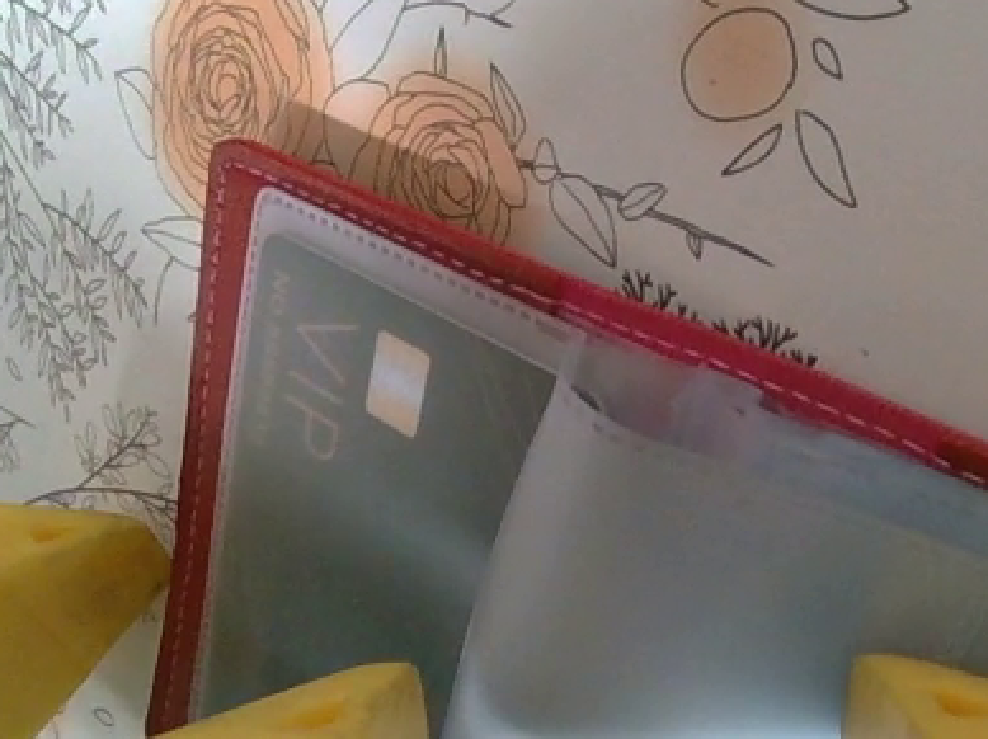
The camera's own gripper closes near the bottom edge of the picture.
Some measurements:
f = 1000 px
[request] You're looking through the wrist camera. How would you move to aim straight at the VIP card at 351,455? (Unit: m) No need to be exact. Format: JSON Count right and down as positive.
[reply] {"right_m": -0.04, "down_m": 0.00}
[request] How far does the card holder at 196,473 sit to either side of the jaws? (Unit: m) No need to be exact. Format: JSON Positive means right.
[reply] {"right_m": -0.07}
[request] With 0.09 m more along my pointing direction, would I still be short of the VIP card at 351,455? Format: JSON
[reply] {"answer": false}
[request] Would the hand remain short of the card holder at 196,473 following a 0.03 m forward move along its axis? Format: JSON
[reply] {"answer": true}
